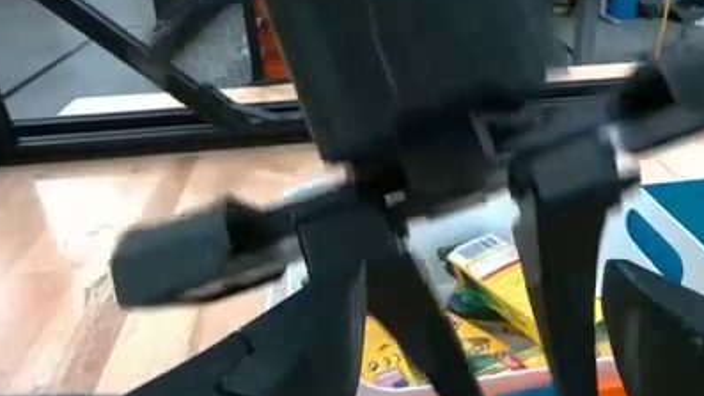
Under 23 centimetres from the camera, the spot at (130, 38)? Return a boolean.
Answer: false
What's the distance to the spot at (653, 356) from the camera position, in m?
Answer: ~0.082 metres
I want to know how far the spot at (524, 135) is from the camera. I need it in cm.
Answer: ~14.9 centimetres
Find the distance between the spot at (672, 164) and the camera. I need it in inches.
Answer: ~19.0 inches
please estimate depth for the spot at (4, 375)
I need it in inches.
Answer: ~13.1 inches
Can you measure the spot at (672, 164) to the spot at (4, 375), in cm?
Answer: ~51.1 centimetres
